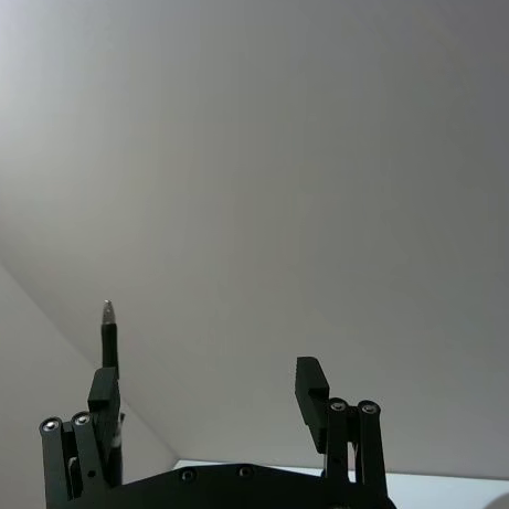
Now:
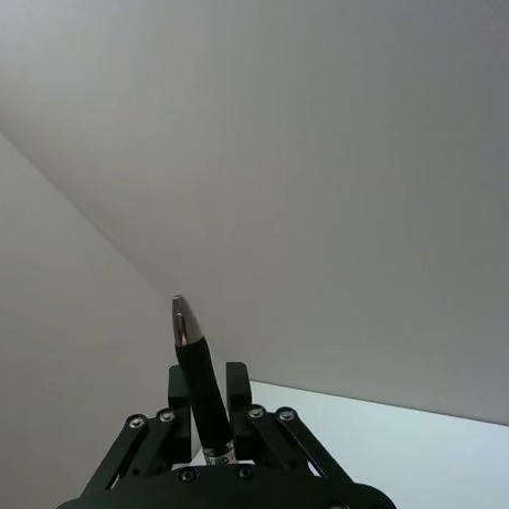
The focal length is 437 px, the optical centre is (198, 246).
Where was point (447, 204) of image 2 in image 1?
[295, 296]
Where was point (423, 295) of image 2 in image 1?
[294, 364]
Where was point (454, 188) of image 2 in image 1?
[297, 285]
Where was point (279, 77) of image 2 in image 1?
[186, 209]
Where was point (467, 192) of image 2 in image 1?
[304, 288]
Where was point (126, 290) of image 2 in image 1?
[68, 371]
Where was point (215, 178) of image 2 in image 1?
[146, 273]
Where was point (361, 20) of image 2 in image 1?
[229, 182]
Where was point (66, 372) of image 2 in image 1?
[5, 448]
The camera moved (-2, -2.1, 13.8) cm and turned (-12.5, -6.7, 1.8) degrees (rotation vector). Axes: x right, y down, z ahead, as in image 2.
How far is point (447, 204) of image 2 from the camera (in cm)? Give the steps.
In image 1: (295, 296)
Lens distortion: small
Without the rotation = (295, 296) rotated by (12.5, 6.7, -1.8) degrees = (351, 196)
Parallax in x = 351 - 447 = -96 px
Pixels from centre = 351 - 198 = 153 px
Depth = (focal length * move right - pixels from centre * move ahead) / parallax = (437 * (-2) - 153 * 13.8) / (-96) = (-874 - 2111.4) / (-96) = -2985.4 / (-96) = 31.1 cm
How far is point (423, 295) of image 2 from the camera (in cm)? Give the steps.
In image 1: (294, 364)
Lens distortion: small
Without the rotation = (294, 364) rotated by (12.5, 6.7, -1.8) degrees = (347, 264)
Parallax in x = 347 - 423 = -76 px
Pixels from centre = 347 - 198 = 149 px
Depth = (focal length * move right - pixels from centre * move ahead) / parallax = (437 * (-2) - 149 * 13.8) / (-76) = (-874 - 2056.2) / (-76) = -2930.2 / (-76) = 38.6 cm
